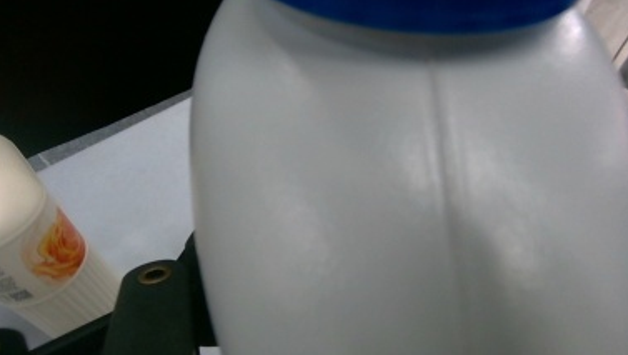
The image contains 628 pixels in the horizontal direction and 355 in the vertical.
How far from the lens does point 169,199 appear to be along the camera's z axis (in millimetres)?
410

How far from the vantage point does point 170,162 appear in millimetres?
451

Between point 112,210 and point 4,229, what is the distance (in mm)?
230

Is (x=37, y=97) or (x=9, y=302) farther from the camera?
(x=37, y=97)

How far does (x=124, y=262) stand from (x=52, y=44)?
0.960 metres

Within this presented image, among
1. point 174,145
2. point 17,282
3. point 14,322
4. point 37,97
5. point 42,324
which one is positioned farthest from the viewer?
point 37,97

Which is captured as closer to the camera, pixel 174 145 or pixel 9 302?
pixel 9 302

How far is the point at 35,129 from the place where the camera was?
3.769 ft

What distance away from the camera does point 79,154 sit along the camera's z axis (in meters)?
0.461

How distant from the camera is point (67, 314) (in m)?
0.231

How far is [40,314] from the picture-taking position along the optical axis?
0.220 metres

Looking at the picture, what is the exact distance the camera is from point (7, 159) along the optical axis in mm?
198

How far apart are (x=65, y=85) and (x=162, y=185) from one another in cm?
94.2

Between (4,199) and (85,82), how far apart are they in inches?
45.18

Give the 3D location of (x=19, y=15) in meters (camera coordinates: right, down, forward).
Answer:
(-0.736, -0.404, 0.930)

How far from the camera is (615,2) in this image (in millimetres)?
2278

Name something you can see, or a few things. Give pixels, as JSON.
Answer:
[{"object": "blue collar", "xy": [420, 2]}]

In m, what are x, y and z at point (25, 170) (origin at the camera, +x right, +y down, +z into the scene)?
(-0.157, -0.004, 0.200)
